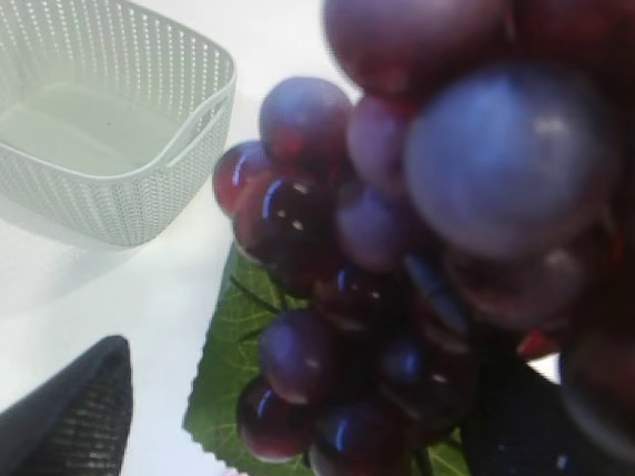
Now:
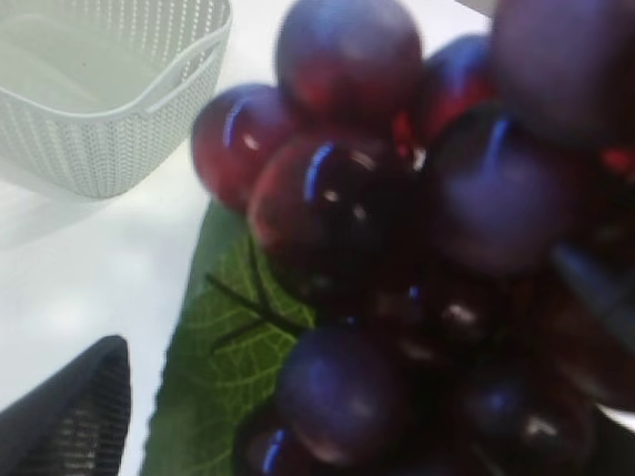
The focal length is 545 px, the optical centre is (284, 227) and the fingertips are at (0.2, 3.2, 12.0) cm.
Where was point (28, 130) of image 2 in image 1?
[65, 194]
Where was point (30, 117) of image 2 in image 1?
[66, 182]
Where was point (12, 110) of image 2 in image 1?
[50, 178]
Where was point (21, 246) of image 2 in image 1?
[64, 292]
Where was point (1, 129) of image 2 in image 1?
[41, 194]
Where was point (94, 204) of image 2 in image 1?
[127, 251]
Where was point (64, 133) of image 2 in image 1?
[97, 194]
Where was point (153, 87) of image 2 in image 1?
[172, 144]
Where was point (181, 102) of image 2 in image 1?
[197, 154]
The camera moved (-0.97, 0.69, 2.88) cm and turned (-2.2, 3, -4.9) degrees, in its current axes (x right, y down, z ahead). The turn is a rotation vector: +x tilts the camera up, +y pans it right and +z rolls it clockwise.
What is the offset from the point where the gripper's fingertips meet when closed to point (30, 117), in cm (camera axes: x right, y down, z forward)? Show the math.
Match in image 1: (66, 182)
Lens distortion: small
Without the rotation = (66, 182) rotated by (2.2, -3, 4.9) degrees = (37, 139)
Shift in y = 139 - 117 = 22 px
Pixels from centre = 139 - 227 = -88 px
Depth = (focal length * move down - pixels from centre * move ahead) / shift = (545 * 0.69 - (-88) * 2.88) / 22 = (376.05 - (-253.44)) / 22 = 629.49 / 22 = 28.6 cm
Right of the camera = (x - centre x) * depth / focal length = (30 - 284) * 28.6 / 545 = -13.3 cm
Down from the camera = (y - centre y) * depth / focal length = (117 - 227) * 28.6 / 545 = -5.8 cm
From the fingertips = (right, down, depth) - fingertips = (-13.3, -5.8, 28.6) - (0.2, 3.2, 12.0) = (-13.5, -9.0, 16.6) cm
Between the fingers? no
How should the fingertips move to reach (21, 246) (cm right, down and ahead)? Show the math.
Match in image 1: (64, 292)
Lens distortion: small, but the parallax is too slight for a reliable depth
Estimated depth: about 32.3 cm
Right of the camera = (x - centre x) * depth / focal length = (21 - 284) * 32.3 / 545 = -15.6 cm
Down from the camera = (y - centre y) * depth / focal length = (246 - 227) * 32.3 / 545 = 1.1 cm
From the fingertips = (right, down, depth) - fingertips = (-15.6, 1.1, 32.3) - (0.2, 3.2, 12.0) = (-15.8, -2.1, 20.3) cm
Between the fingers? no
